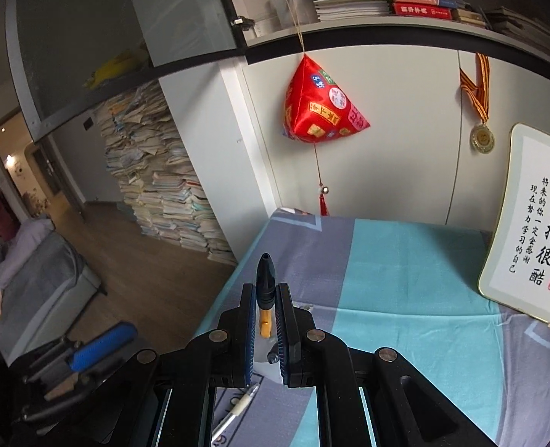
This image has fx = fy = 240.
distance camera pixel (197,282)
A rough figure will do. 109 cm, roughly.
Is pixel (333,50) at less than 80 cm from the camera? yes
Compared with pixel (131,111), is pixel (406,213) closer to the camera? yes
Given pixel (284,135) and pixel (422,235), return the one farther from the camera. I'd go with pixel (284,135).
Depth estimate for pixel (124,208), please. A rough figure will do. Roughly 166 cm from the viewpoint.
Next, the distance between pixel (197,282) and pixel (422,235). A rough figure will do. 102 cm or so.
How far is pixel (406,213) located from pixel (333,50)? A rough figure will do. roughly 46 cm
Determine the distance from pixel (284,135) to pixel (131,111). A rough figure will do. I'd say 74 cm.
